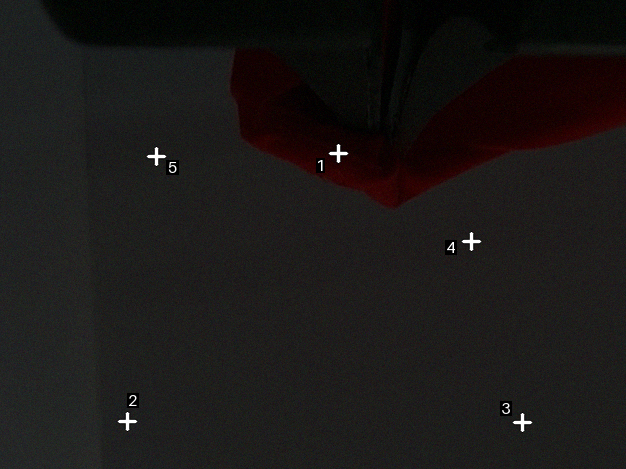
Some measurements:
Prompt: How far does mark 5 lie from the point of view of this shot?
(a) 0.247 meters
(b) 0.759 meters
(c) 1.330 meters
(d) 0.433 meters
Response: b

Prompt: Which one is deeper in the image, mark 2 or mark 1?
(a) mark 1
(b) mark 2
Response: b

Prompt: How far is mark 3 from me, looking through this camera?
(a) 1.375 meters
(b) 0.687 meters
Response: b

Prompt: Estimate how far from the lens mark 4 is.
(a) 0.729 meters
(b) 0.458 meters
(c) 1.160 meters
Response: a

